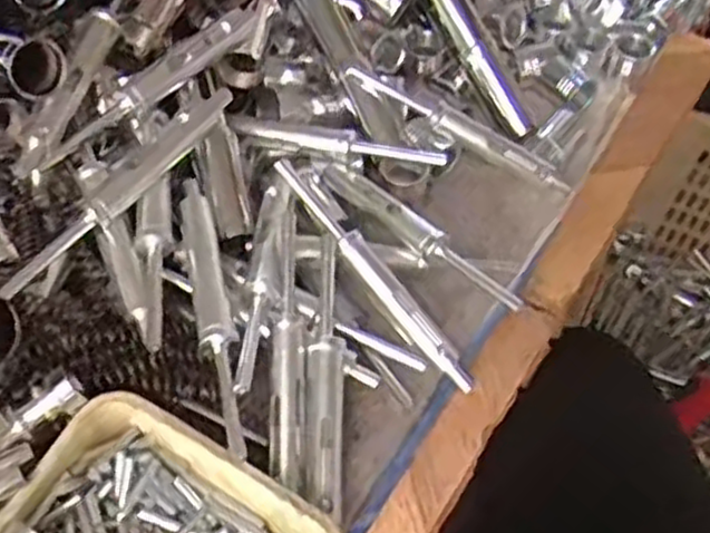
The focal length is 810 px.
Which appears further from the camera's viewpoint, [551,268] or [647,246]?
[647,246]

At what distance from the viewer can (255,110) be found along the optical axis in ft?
1.669

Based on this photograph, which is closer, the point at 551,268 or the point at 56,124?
the point at 56,124

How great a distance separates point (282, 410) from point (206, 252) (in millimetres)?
89

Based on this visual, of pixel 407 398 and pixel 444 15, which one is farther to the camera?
pixel 444 15

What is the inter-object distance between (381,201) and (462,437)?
0.458 feet

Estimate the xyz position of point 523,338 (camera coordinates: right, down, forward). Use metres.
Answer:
(0.094, 0.040, 0.450)

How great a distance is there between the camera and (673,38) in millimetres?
593

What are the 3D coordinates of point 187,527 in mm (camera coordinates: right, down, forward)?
(-75, 118, 367)

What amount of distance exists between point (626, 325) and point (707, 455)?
0.648 feet

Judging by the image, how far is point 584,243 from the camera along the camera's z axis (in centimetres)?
49.7

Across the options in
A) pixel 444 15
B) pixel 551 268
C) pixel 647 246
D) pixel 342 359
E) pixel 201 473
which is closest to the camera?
pixel 201 473

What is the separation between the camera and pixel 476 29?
52.4 cm

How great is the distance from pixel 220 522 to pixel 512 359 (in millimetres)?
177

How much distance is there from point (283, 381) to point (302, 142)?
158 mm

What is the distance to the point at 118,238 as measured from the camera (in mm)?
413

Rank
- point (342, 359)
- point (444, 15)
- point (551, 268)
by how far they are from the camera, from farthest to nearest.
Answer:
point (444, 15) → point (551, 268) → point (342, 359)

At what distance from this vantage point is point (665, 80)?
22.28 inches

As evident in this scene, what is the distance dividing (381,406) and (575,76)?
27.9 cm

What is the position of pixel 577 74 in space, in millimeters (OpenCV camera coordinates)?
(153, -132, 550)

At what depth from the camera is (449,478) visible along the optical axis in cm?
40.1

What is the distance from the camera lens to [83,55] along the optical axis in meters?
0.429

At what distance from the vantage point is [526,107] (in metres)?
0.547
